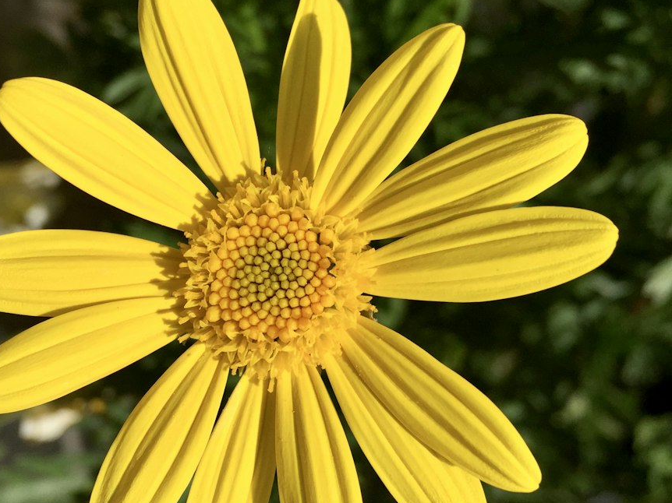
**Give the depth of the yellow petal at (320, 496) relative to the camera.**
78 millimeters

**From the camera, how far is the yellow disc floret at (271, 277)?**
85 millimeters

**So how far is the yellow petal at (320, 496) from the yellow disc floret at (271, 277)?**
19 millimeters

